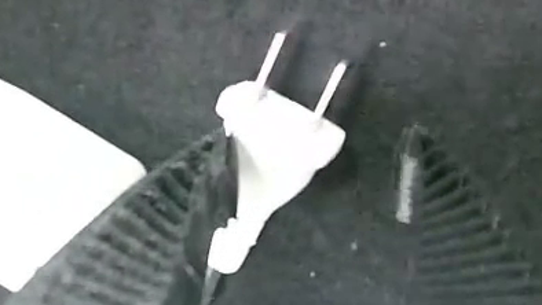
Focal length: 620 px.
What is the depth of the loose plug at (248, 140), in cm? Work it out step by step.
Physical span ≈ 2.3 cm
Edge pixels: (216, 112), (303, 188)
Span in the image = √((303 − 216)² + (188 − 112)²) = 116 px
Distance from the camera = focal length × physical span ÷ span in the image = 620 × 2.3 ÷ 116 = 12.3 cm
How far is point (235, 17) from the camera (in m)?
0.12
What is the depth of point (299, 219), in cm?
12.7
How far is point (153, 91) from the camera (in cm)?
12.7
